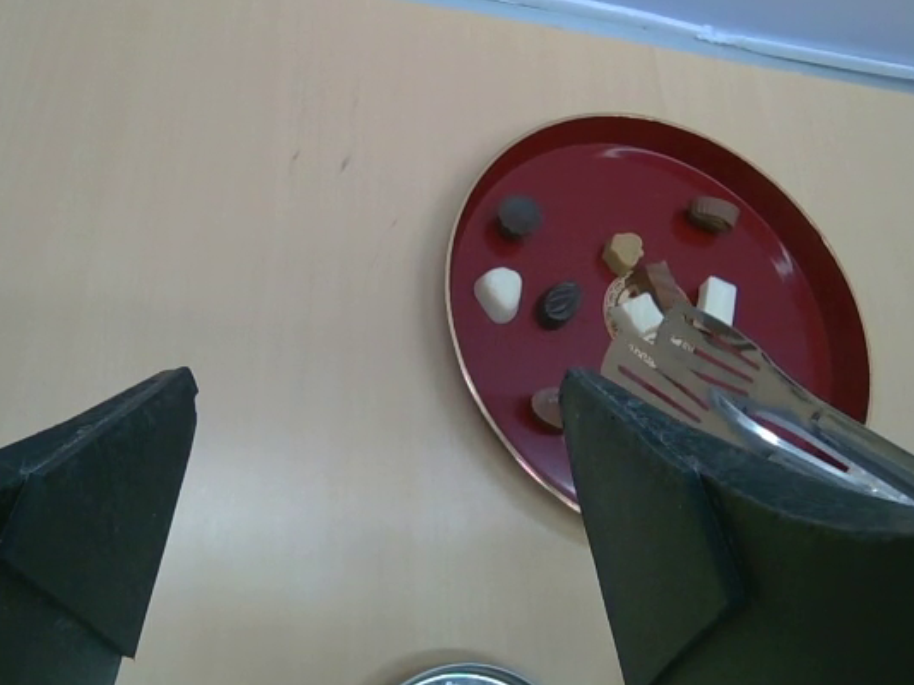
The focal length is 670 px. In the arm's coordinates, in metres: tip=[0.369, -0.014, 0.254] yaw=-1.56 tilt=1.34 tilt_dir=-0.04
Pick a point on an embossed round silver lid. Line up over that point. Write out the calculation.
Embossed round silver lid: pixel (464, 684)
Going straight down, the gripper lands at: (307, 522)
Gap right in the picture: about 0.086 m
Gap up in the picture: about -0.079 m
Picture right, in the arm's axes = (cos(yaw), sin(yaw)) = (cos(-1.56), sin(-1.56)) = (0.011, -1.000)
Picture up, in the arm's axes = (-sin(yaw), cos(yaw)) = (1.000, 0.011)
Move = gap right * picture right + gap up * picture up = 0.086 * (0.011, -1.000) + (-0.079) * (1.000, 0.011) = (-0.078, -0.087) m
Goal = tip + move = (0.369, -0.014) + (-0.078, -0.087) = (0.291, -0.101) m
Length of the move = sqrt((-0.078)^2 + (-0.087)^2) = 0.117 m
Lined up before moving (within 0.02 m)? 0.117 >= 0.02, so no
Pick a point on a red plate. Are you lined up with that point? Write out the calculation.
Red plate: pixel (606, 177)
Going straight down, the gripper lands at: (307, 522)
Gap right in the picture: about 0.203 m
Gap up in the picture: about 0.246 m
Picture right, in the arm's axes = (cos(yaw), sin(yaw)) = (cos(-1.56), sin(-1.56)) = (0.011, -1.000)
Picture up, in the arm's axes = (-sin(yaw), cos(yaw)) = (1.000, 0.011)
Move = gap right * picture right + gap up * picture up = 0.203 * (0.011, -1.000) + 0.246 * (1.000, 0.011) = (0.248, -0.200) m
Goal = tip + move = (0.369, -0.014) + (0.248, -0.200) = (0.617, -0.214) m
Length of the move = sqrt(0.248^2 + (-0.200)^2) = 0.319 m
Lined up (within 0.02 m)? 0.319 >= 0.02, so no
